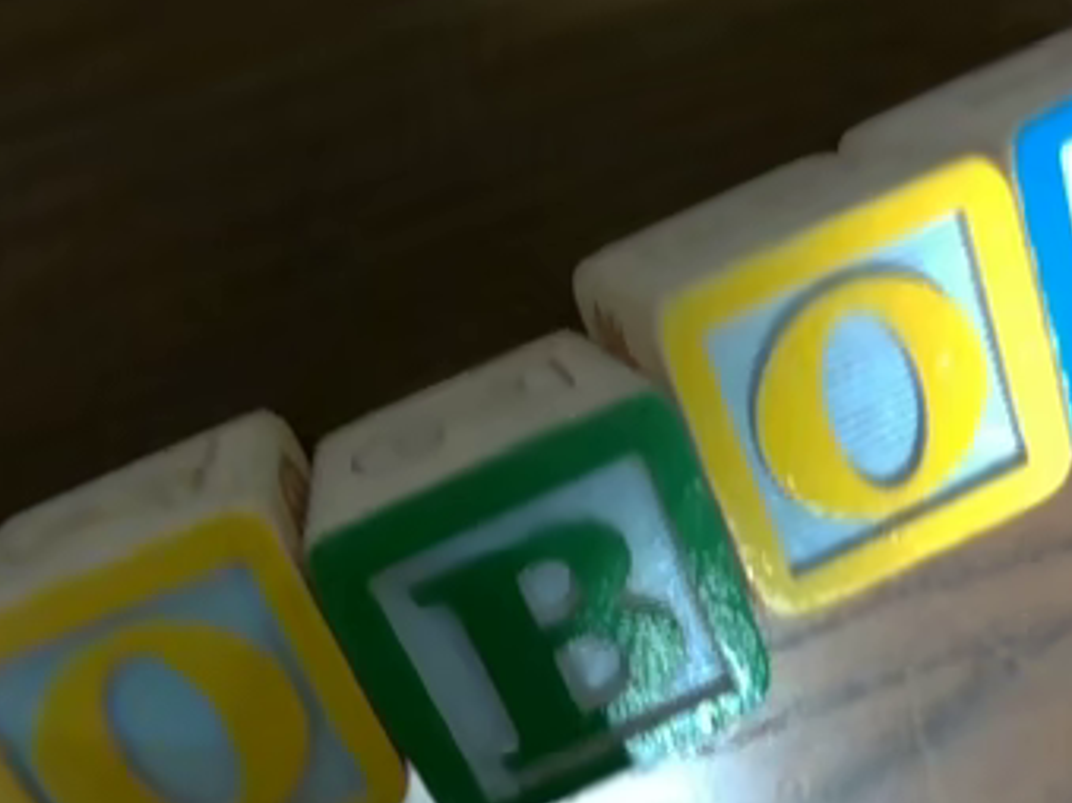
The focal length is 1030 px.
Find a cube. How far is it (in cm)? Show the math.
Location: (523, 570)
Endpoints: (353, 658), (713, 503)
Span in pixels = √((713 - 353)² + (658 - 503)²) = 392 px
True span ≈ 3.0 cm
Depth = focal length × true span / span in pixels = 1030 × 3.0 / 392 = 7.9 cm
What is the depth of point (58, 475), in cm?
9.8
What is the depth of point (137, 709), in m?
0.076
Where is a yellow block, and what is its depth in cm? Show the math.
Location: (918, 263)
Endpoints: (710, 467), (1041, 314)
Span in pixels = √((1041 - 710)² + (467 - 314)²) = 365 px
True span ≈ 2.9 cm
Depth = focal length × true span / span in pixels = 1030 × 2.9 / 365 = 8.2 cm
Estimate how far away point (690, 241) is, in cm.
8.9
